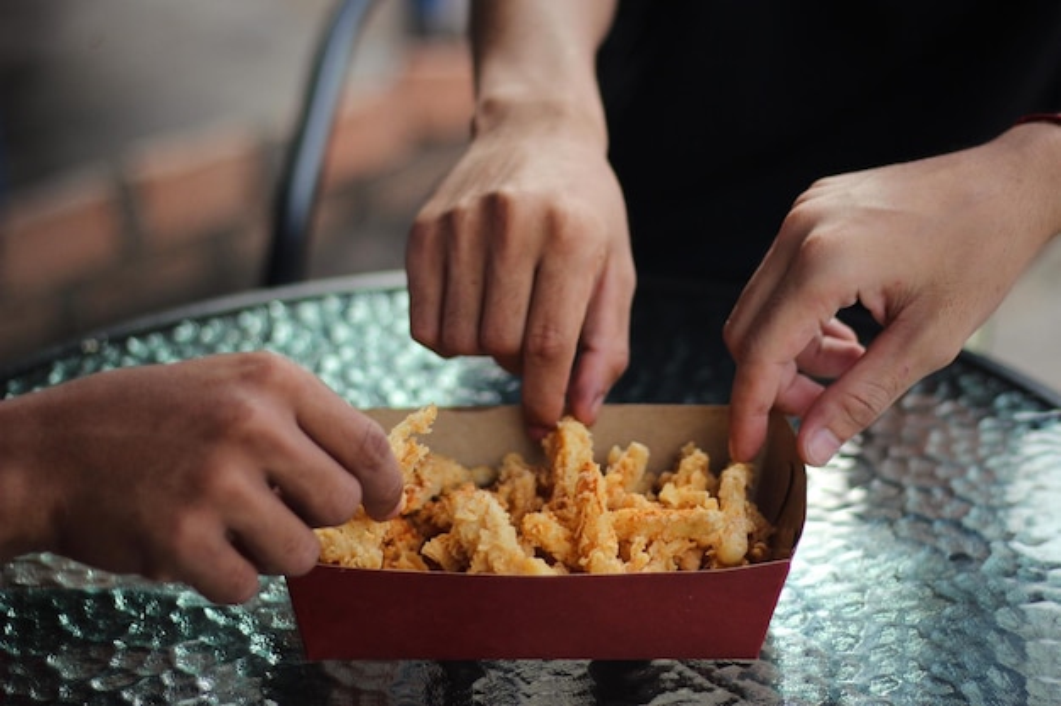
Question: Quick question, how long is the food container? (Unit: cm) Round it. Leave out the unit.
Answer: 18

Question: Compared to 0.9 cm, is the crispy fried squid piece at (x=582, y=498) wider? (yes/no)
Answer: yes

